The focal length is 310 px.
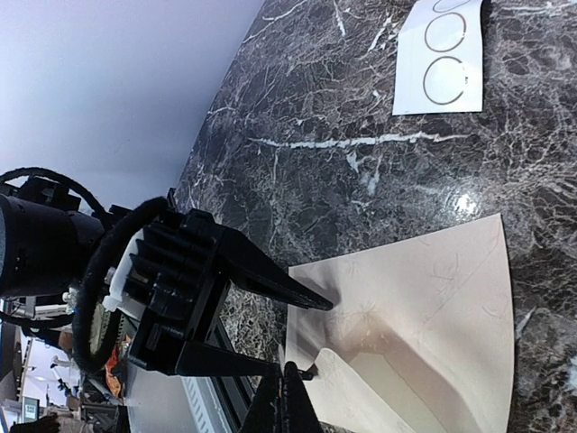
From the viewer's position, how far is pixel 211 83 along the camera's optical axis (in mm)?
602

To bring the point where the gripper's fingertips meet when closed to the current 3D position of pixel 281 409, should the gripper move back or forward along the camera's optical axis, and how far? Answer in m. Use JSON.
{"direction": "back", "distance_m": 0.027}

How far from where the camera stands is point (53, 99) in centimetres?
47.9

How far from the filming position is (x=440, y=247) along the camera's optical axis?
14.4 centimetres

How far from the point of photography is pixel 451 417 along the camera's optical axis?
109mm

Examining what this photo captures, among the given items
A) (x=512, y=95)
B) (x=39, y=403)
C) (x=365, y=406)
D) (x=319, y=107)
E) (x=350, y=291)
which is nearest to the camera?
(x=512, y=95)

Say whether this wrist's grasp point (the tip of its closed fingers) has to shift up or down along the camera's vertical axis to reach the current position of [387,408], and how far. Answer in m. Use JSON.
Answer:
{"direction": "down", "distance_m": 0.050}

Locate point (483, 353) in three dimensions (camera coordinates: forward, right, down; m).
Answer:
(0.109, 0.092, 0.061)

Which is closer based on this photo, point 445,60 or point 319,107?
point 445,60

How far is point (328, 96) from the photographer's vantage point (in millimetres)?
261

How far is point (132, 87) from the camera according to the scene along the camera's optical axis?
0.541 m

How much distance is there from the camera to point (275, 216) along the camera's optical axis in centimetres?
28.0

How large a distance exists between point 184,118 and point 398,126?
20.81 inches

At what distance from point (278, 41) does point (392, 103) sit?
11.16 inches

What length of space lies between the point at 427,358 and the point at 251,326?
0.554ft

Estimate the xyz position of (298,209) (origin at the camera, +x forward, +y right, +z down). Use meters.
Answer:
(0.254, 0.016, -0.006)

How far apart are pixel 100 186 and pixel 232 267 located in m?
0.562

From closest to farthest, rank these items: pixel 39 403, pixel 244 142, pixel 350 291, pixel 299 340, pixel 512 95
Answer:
pixel 512 95 < pixel 350 291 < pixel 299 340 < pixel 244 142 < pixel 39 403

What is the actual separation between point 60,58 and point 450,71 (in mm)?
658

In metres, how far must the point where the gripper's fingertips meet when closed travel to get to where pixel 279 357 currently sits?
0.139

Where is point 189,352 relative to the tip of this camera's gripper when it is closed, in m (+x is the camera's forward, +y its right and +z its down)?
(0.057, -0.049, 0.020)

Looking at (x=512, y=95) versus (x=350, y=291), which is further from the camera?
(x=350, y=291)

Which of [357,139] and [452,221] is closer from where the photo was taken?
[452,221]

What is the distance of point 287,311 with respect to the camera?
9.11 inches

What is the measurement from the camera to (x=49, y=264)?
136 millimetres

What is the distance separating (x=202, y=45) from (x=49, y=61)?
0.326 metres

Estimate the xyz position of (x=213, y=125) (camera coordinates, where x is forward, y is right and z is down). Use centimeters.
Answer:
(52.6, -11.9, -16.3)
